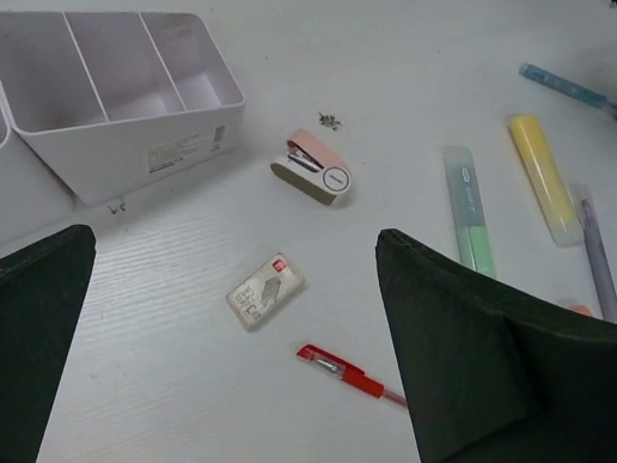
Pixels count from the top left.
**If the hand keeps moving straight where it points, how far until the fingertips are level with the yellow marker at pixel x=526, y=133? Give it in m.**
0.212 m

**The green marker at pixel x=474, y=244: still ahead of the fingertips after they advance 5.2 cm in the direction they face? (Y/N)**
Y

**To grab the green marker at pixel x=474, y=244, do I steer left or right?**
right

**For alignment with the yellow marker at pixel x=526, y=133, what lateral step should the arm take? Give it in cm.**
24.8 cm right

